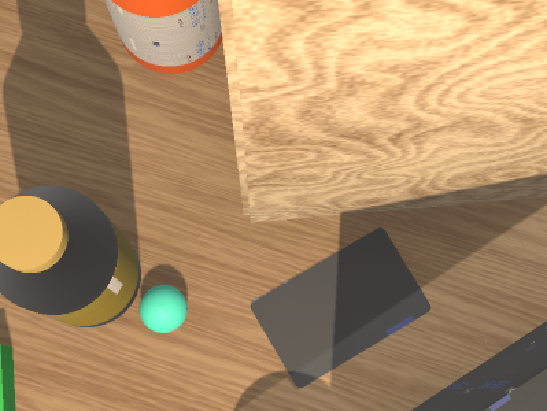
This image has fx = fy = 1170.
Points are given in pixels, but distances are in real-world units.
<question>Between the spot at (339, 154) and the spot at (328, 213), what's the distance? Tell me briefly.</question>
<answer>It comes to 16.1 centimeters.</answer>
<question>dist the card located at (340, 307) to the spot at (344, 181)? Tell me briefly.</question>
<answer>I'd say 11.7 centimeters.</answer>
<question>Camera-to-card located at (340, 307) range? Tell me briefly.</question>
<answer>The camera is 64.0 centimeters from the card located at (340, 307).</answer>
